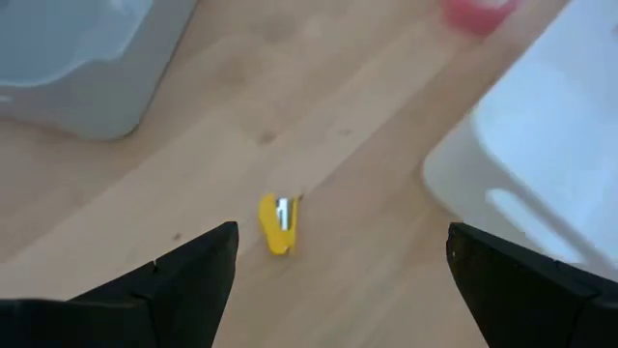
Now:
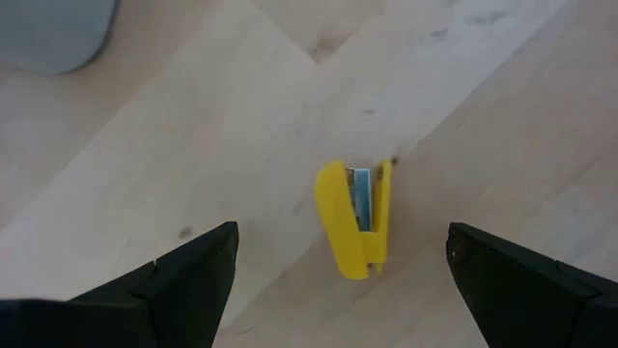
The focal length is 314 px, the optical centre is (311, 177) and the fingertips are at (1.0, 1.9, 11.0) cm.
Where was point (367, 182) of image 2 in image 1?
[286, 205]
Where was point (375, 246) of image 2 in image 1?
[289, 237]
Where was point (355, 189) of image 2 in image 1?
[279, 209]
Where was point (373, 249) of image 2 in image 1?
[289, 238]
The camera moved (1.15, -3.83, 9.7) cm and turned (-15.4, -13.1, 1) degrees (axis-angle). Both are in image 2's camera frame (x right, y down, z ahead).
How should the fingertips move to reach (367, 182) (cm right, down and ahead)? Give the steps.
Match in image 1: (286, 205)
Lens distortion: small
Corrected for the turn = (286, 205) rotated by (15.4, 13.1, -1) degrees = (359, 119)
Shift in y = 119 - 182 = -63 px
Pixels from centre = 119 - 177 = -58 px
Depth = (focal length · move down - pixels from centre · move ahead) / shift = (314 · (-3.83) - (-58) · 9.7) / (-63) = (-1202.62 - (-562.6)) / (-63) = -640.02 / (-63) = 10.2 cm
Right of the camera = (x - centre x) · depth / focal length = (367 - 311) · 10.2 / 314 = 1.8 cm
Down from the camera = (y - centre y) · depth / focal length = (182 - 177) · 10.2 / 314 = 0.2 cm
From the fingertips = (right, down, depth) - fingertips = (1.8, 0.2, 10.2) - (1.0, 1.9, 11.0) = (0.8, -1.7, -0.8) cm
Between the fingers? no
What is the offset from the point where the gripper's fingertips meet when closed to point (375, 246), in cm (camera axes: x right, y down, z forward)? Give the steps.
Match in image 1: (289, 237)
Lens distortion: small
Corrected for the turn = (289, 237) rotated by (15.4, 13.1, -1) degrees = (362, 151)
Shift in y = 151 - 246 = -95 px
Pixels from centre = 151 - 177 = -26 px
Depth = (focal length · move down - pixels from centre · move ahead) / shift = (314 · (-3.83) - (-26) · 9.7) / (-95) = (-1202.62 - (-252.2)) / (-95) = -950.42 / (-95) = 10.0 cm
Right of the camera = (x - centre x) · depth / focal length = (375 - 311) · 10.0 / 314 = 2.0 cm
Down from the camera = (y - centre y) · depth / focal length = (246 - 177) · 10.0 / 314 = 2.2 cm
From the fingertips = (right, down, depth) - fingertips = (2.0, 2.2, 10.0) - (1.0, 1.9, 11.0) = (1.0, 0.3, -1.0) cm
Between the fingers? yes
